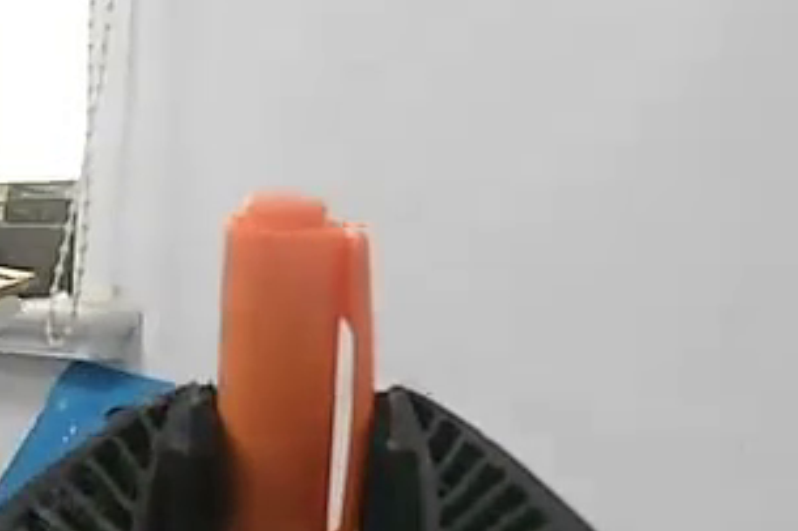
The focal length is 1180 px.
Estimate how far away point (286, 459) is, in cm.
12.0
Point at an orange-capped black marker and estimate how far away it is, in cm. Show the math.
Position in the image: (299, 270)
Edge pixels: (228, 504), (356, 507)
Span in the image = √((356 - 228)² + (507 - 504)²) = 128 px
Physical span ≈ 1.3 cm
Distance = focal length × physical span / span in the image = 1180 × 1.3 / 128 = 12.0 cm
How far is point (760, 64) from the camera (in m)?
0.496
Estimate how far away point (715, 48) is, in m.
0.508
